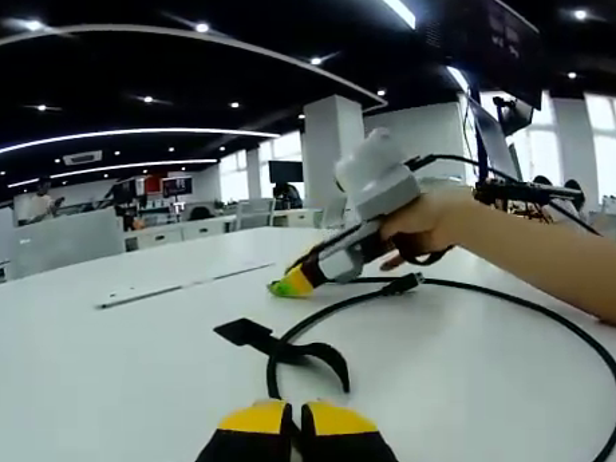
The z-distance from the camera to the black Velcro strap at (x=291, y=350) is 18 cm.
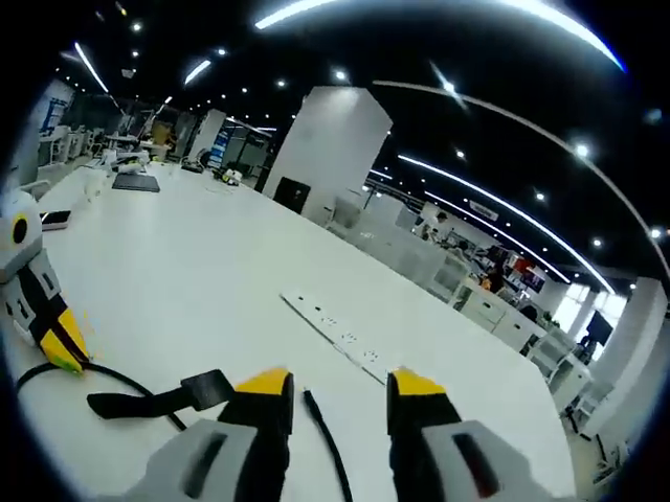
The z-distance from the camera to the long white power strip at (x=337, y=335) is 32 cm.
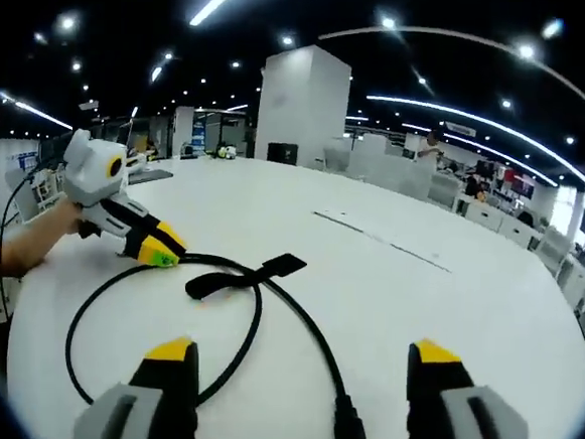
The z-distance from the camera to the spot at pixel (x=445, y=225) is 50 cm.
